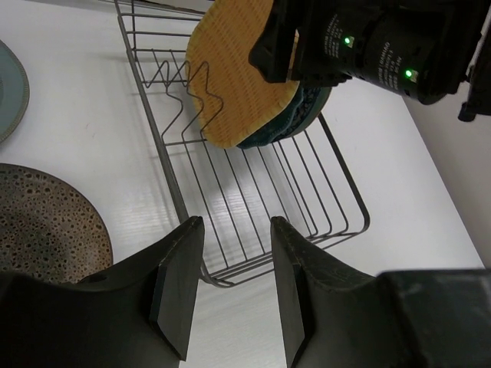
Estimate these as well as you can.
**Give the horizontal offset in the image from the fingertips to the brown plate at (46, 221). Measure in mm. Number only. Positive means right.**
-224

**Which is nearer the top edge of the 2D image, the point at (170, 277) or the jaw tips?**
the jaw tips

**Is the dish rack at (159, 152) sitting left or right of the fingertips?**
left

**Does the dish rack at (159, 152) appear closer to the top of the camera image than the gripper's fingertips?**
yes

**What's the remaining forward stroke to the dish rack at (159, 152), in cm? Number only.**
22.9

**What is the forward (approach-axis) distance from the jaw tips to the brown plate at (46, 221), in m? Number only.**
0.104

